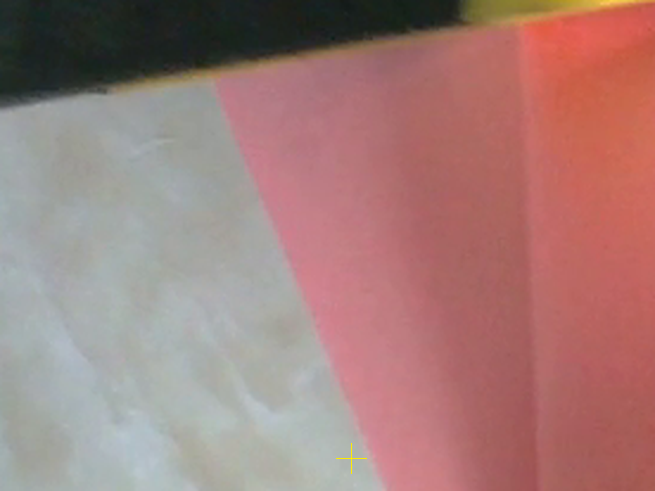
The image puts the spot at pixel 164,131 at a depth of 15.0cm.
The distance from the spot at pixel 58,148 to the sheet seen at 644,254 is 11.1cm.
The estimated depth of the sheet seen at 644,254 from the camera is 9.9cm.
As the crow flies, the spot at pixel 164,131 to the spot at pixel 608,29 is 7.5cm.
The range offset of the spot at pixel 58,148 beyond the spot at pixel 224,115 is 2.9cm.
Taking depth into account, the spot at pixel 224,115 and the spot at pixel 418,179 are 3.7cm apart.
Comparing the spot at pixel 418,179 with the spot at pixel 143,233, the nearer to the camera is the spot at pixel 418,179.
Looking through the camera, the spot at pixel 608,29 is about 10.0cm away.
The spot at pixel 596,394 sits 10.3cm from the camera.
